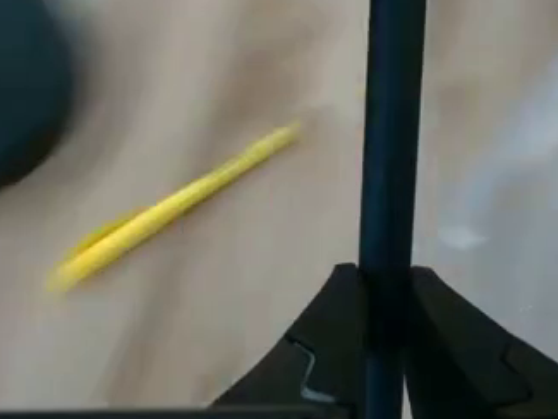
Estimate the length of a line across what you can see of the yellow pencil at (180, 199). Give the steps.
Physical size ≈ 14.8 cm
Edge pixels: (51, 279), (299, 126)
Apparent size = √((299 - 51)² + (279 - 126)²) = 291 px
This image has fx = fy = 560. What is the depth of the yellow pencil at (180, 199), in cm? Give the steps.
Depth = focal length × physical size / apparent size = 560 × 14.8 / 291 = 28.5 cm
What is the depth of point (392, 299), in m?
0.09
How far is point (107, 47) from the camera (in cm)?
30.6
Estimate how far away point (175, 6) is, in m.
0.32
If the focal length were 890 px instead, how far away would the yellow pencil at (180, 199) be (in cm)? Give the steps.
Depth = focal length × physical size / apparent size = 890 × 14.8 / 291 = 45.3 cm
